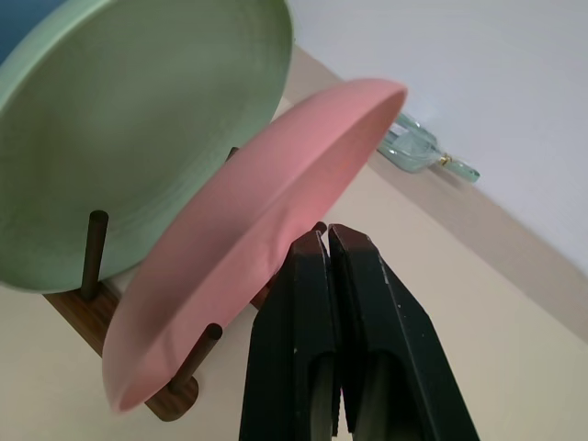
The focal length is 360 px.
pixel x=411, y=136 range from camera (centimetres): 55
camera-to-pixel x=109, y=298 distance (centimetres): 22
estimated 3D distance, pixel x=533, y=239 to pixel x=411, y=136 (centimetres): 25
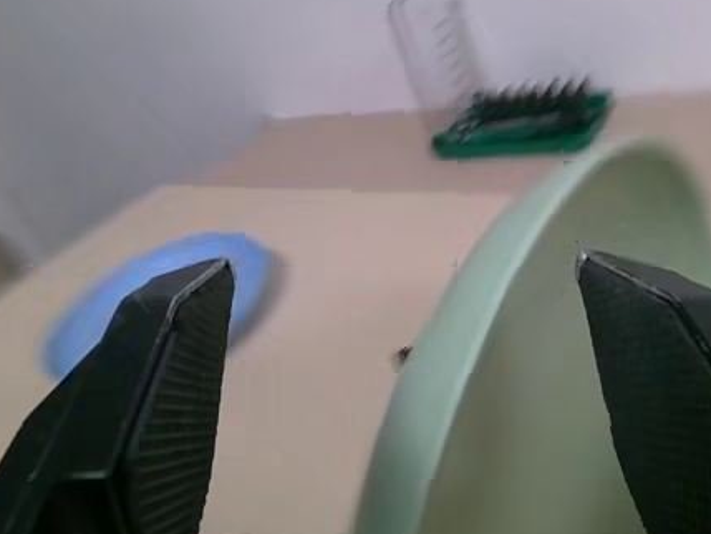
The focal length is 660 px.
pixel x=498, y=315 range from camera (centimetres): 10
camera-to-pixel x=242, y=2 distance (centimetres): 81
estimated 3D distance, pixel x=675, y=284 to pixel x=451, y=60 (centimetres): 65
